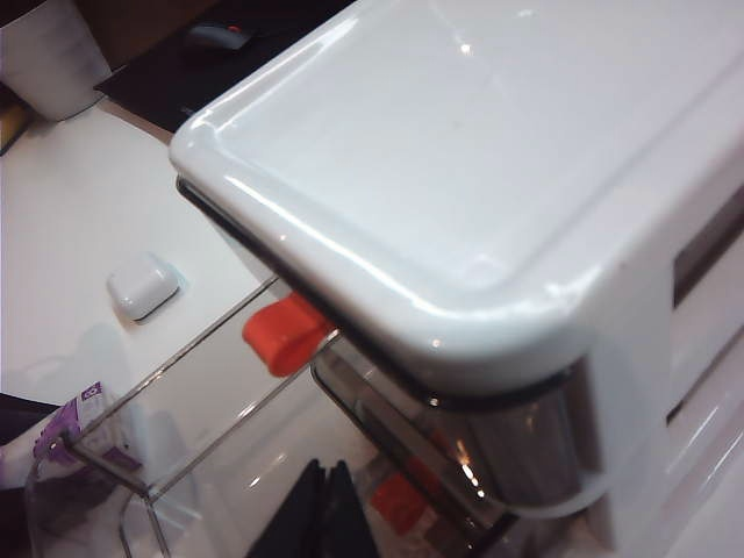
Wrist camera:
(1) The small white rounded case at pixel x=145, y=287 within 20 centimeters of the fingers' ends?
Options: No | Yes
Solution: No
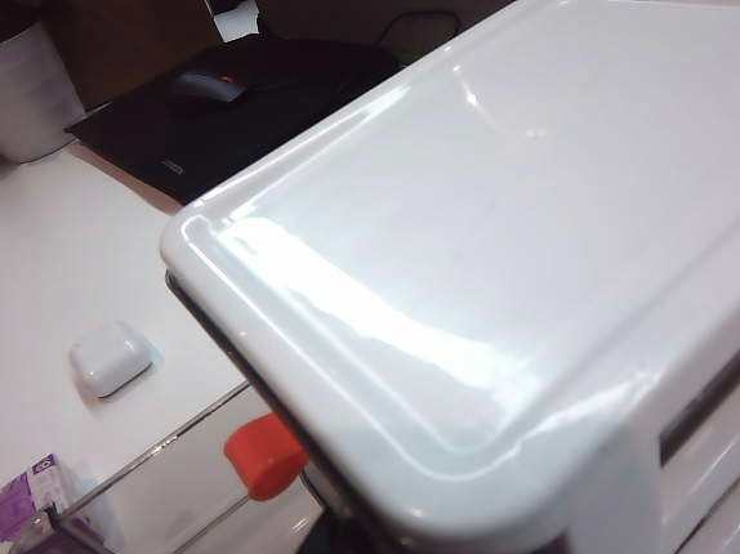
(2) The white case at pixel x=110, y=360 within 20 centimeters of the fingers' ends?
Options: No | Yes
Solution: No
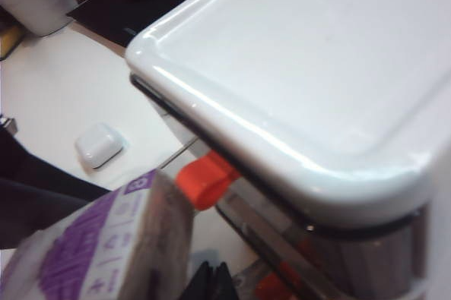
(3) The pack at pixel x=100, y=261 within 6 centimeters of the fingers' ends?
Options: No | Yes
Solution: Yes
